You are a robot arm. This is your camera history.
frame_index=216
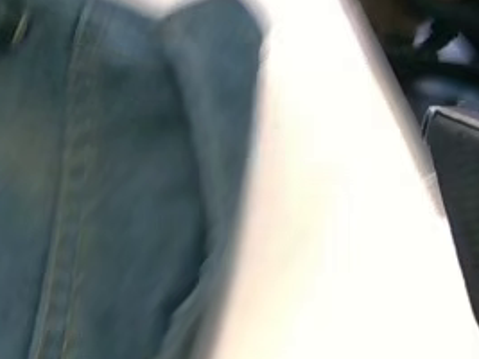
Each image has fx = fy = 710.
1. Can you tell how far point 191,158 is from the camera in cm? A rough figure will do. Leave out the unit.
25
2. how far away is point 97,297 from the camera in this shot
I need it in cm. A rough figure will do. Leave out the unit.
21
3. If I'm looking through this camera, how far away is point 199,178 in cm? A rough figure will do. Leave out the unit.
24
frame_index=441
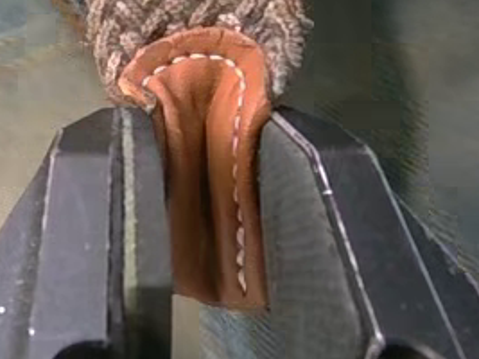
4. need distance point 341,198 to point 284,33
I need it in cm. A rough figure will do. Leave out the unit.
4
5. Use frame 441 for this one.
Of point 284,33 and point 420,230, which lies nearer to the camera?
point 420,230
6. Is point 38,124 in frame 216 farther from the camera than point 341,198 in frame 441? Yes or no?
Yes
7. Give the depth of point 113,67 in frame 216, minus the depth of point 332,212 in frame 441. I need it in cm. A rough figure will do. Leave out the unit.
19
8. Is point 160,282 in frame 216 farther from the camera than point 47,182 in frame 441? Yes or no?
Yes
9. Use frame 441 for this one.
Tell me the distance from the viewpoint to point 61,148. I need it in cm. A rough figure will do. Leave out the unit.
8
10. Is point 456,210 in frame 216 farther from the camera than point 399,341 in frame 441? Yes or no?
Yes
